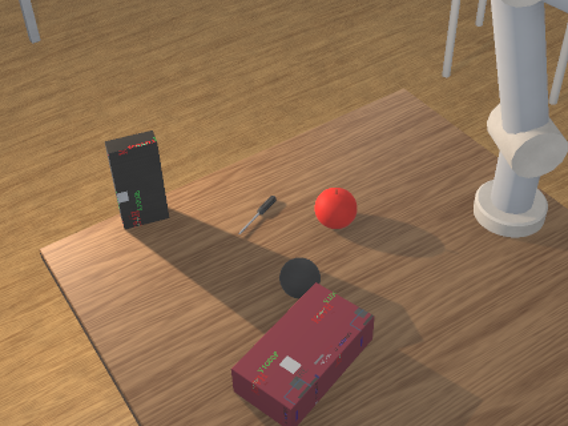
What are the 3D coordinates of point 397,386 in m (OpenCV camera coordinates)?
(0.166, 0.256, 1.233)

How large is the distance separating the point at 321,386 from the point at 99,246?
1.618ft

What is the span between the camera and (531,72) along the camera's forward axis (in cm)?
122.1

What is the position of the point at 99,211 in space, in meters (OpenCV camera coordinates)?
(-0.582, -0.006, 2.547)

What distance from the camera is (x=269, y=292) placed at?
1365 mm

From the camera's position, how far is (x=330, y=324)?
124.2 cm

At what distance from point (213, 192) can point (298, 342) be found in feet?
1.391

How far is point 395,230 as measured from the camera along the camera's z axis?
57.47 inches

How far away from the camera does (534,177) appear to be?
1.381 metres

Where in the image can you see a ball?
(298,276)

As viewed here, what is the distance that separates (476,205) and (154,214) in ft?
1.871

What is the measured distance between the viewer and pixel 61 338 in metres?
2.196

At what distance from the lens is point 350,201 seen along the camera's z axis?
142.8 cm

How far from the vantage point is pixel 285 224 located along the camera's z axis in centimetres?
147.6

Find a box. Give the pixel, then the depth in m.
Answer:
(137,179), 1.404 m

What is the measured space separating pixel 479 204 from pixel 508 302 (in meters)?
0.195
